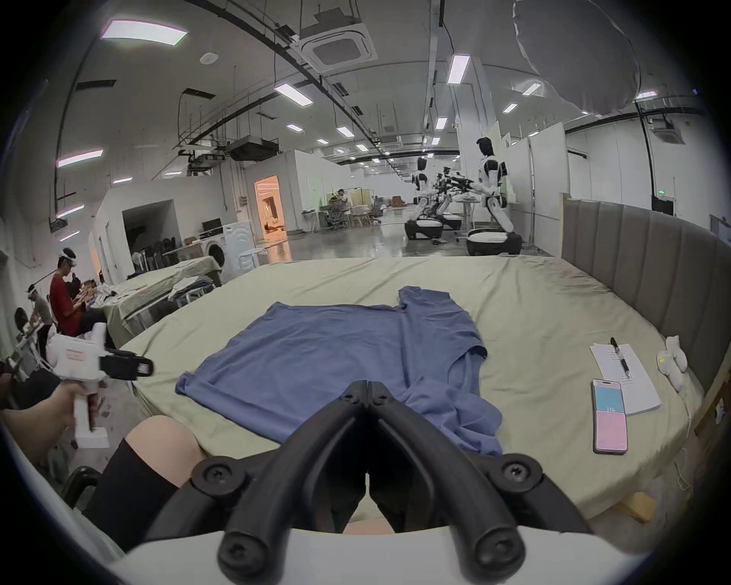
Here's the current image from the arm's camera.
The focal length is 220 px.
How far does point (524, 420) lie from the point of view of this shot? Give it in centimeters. 23.7
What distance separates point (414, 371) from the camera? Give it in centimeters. 38.3
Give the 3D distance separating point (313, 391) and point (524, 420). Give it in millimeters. 361
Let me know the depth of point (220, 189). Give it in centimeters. 637.6
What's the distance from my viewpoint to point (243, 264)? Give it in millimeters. 2432
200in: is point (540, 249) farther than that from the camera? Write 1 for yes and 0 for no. 0
